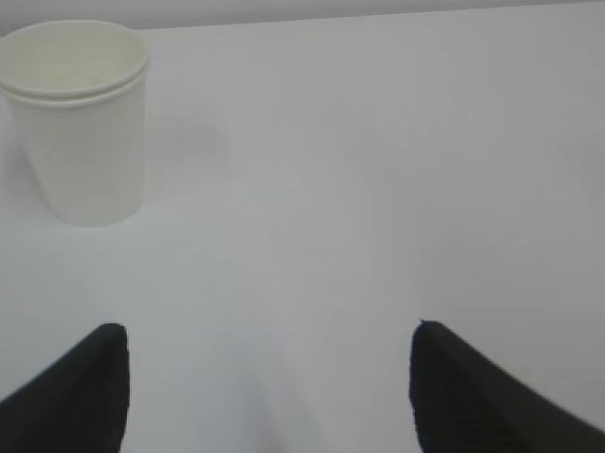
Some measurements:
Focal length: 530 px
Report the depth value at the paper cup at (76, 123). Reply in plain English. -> The paper cup at (76, 123) is at a depth of 23.5 cm.
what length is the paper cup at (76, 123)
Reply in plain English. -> The estimate for the length of the paper cup at (76, 123) is 10.4 cm.
